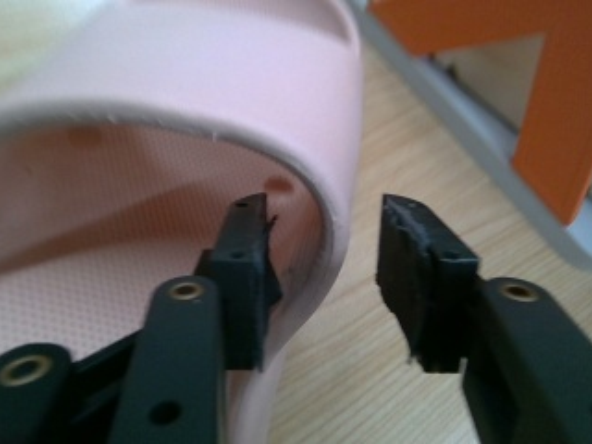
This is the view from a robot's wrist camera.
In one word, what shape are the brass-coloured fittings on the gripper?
Round
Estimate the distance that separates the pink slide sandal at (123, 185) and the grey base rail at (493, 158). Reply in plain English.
Taking depth into account, the pink slide sandal at (123, 185) and the grey base rail at (493, 158) are 166 mm apart.
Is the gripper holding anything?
No, its jaws straddle a strap's edge
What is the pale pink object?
A slide sandal
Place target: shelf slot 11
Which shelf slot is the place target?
The place target is shelf slot 11.
